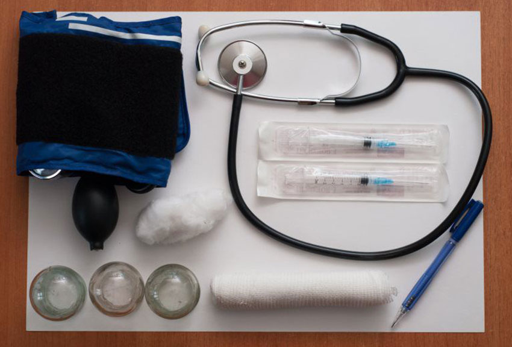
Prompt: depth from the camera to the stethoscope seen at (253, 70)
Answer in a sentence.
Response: The distance from the camera to the stethoscope seen at (253, 70) is 67.3 centimeters.

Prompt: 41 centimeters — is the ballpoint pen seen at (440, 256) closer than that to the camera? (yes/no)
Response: No

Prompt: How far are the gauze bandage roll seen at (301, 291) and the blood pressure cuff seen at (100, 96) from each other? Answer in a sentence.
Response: In the real scene, the gauze bandage roll seen at (301, 291) and the blood pressure cuff seen at (100, 96) are separated by 24.7 centimeters, point to point.

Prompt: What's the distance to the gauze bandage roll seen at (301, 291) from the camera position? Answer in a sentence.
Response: The camera sees the gauze bandage roll seen at (301, 291) at a depth of 64.6 centimeters.

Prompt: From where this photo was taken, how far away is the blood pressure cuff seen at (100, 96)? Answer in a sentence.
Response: The estimated depth of the blood pressure cuff seen at (100, 96) from the camera is 62.5 centimeters.

